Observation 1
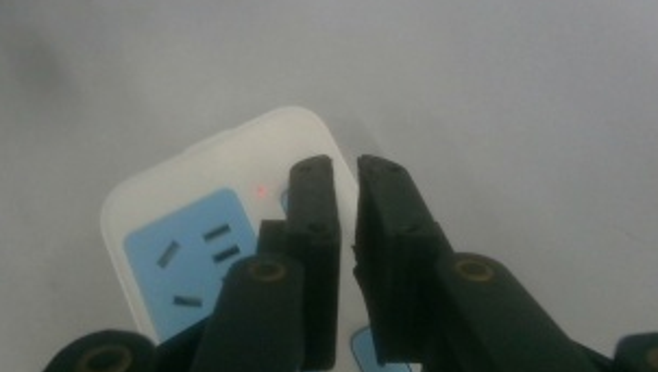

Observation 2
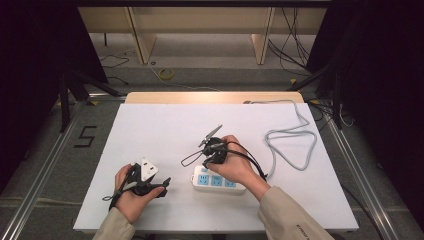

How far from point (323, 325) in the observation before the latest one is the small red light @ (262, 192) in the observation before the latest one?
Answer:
approx. 0.057 m
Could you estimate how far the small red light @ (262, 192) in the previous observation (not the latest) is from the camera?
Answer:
approx. 0.130 m
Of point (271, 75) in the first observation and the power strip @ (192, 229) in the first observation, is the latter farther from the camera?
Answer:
nope
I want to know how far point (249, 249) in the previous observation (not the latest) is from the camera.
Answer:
approx. 0.127 m
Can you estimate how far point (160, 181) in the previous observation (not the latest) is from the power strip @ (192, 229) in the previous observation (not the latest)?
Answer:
approx. 0.017 m
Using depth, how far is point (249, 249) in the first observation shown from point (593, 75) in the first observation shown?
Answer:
approx. 0.132 m
